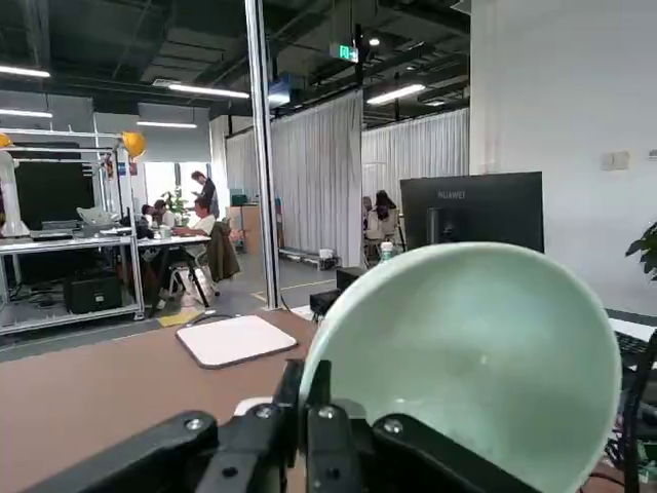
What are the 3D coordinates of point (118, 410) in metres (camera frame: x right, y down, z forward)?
(-0.379, 0.284, 0.708)

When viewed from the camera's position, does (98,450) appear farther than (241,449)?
Yes

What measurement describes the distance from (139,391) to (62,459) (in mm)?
202

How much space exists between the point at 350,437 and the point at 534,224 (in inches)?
34.02

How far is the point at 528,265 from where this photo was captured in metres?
0.16

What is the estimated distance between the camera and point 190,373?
2.797ft

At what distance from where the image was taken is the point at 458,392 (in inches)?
7.86

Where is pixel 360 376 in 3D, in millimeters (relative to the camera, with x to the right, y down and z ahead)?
(15, 61, 195)

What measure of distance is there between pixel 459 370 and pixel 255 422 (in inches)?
5.00

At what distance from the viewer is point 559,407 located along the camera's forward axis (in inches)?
6.96

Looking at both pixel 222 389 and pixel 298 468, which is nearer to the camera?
pixel 298 468

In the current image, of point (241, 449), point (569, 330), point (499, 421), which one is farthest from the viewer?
point (499, 421)

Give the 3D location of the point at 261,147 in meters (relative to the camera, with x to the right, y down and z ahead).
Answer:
(-0.215, -0.327, 1.243)

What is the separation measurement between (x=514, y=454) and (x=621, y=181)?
427.7cm

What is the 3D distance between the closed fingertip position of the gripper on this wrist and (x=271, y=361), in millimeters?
785

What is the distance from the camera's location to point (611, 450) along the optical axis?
53.5 cm

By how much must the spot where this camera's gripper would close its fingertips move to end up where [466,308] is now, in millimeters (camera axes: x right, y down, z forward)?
(73, -24, 32)

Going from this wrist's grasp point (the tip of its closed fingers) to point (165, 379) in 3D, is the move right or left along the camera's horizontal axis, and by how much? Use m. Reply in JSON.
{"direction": "left", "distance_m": 0.336}

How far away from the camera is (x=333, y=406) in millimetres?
112

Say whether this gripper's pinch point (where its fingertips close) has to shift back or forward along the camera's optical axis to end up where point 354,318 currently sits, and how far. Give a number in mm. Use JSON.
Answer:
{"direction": "forward", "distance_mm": 23}

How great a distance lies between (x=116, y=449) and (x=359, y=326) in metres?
0.11

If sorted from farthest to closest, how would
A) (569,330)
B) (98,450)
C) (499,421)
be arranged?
(98,450), (499,421), (569,330)

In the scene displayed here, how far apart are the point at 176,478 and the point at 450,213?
98.3 centimetres

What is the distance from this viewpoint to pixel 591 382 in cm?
16.7

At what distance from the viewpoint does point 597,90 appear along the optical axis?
11.918 feet

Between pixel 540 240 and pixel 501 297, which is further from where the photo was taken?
pixel 540 240

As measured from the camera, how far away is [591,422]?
16.6cm
